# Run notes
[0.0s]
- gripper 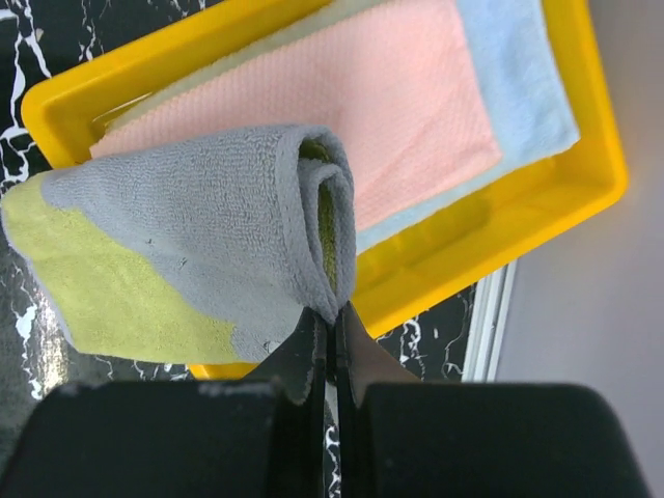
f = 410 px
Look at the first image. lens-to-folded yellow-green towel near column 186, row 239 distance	157 mm
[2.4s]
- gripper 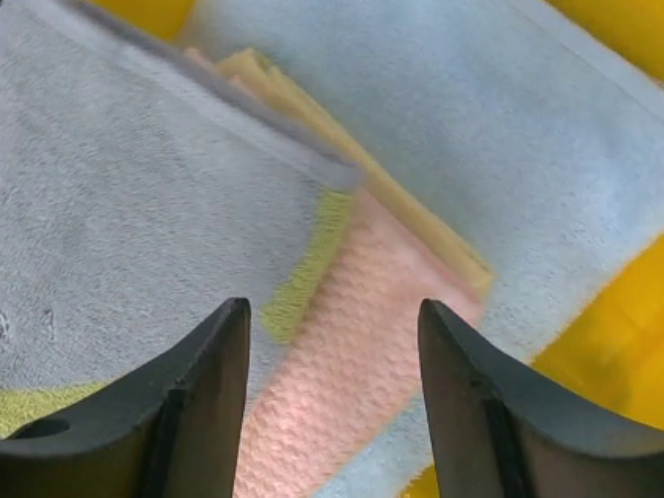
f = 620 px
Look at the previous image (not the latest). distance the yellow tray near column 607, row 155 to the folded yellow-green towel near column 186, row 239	328 mm
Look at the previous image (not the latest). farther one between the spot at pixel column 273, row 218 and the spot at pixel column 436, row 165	The spot at pixel column 436, row 165
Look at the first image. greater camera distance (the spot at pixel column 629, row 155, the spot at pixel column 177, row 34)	The spot at pixel column 629, row 155
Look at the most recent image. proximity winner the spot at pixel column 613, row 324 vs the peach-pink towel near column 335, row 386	The peach-pink towel near column 335, row 386
